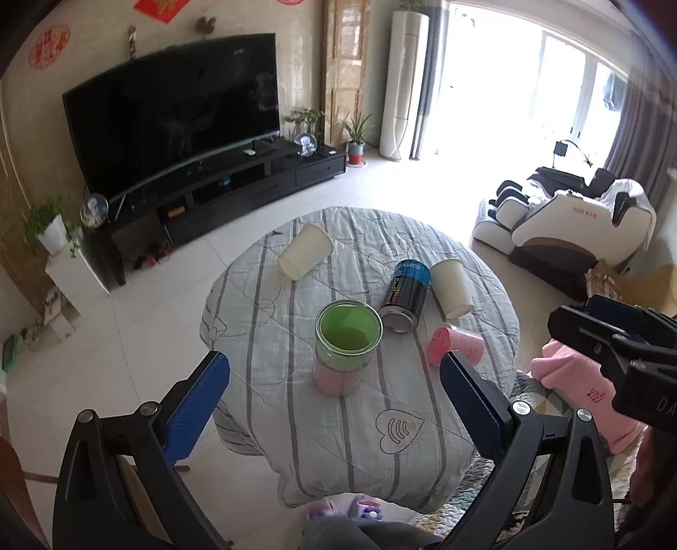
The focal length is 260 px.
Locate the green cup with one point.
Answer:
(348, 345)

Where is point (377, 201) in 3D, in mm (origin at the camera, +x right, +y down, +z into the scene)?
(358, -611, 1995)

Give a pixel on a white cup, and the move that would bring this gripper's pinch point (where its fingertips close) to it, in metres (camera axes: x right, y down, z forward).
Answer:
(452, 287), offset (0.201, -0.019, 0.276)

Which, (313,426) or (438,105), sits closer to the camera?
(313,426)

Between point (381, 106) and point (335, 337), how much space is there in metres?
3.006

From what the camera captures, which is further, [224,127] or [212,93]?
[224,127]

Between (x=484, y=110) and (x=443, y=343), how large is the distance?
10.711 ft

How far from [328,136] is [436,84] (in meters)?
1.371

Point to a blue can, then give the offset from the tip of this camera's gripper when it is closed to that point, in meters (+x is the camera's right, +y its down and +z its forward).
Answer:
(404, 294), offset (0.110, -0.011, 0.255)

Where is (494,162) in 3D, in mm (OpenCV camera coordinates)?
(1963, -1409, 2490)

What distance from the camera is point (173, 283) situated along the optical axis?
136.4 centimetres

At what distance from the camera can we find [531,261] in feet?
4.817

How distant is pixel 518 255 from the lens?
152.8 cm

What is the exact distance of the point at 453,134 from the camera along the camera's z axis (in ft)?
9.044

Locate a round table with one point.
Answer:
[423, 466]

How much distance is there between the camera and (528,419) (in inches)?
2.21

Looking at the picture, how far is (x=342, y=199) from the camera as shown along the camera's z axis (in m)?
1.995

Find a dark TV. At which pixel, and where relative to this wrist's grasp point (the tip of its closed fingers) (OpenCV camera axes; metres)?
(174, 105), offset (-0.978, -1.100, 0.992)

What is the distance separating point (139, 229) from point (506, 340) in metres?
2.169

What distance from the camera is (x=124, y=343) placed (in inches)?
41.98

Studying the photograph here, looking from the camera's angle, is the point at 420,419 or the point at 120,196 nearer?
the point at 420,419

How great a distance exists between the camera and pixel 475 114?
92.90 inches

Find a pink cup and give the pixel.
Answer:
(456, 346)
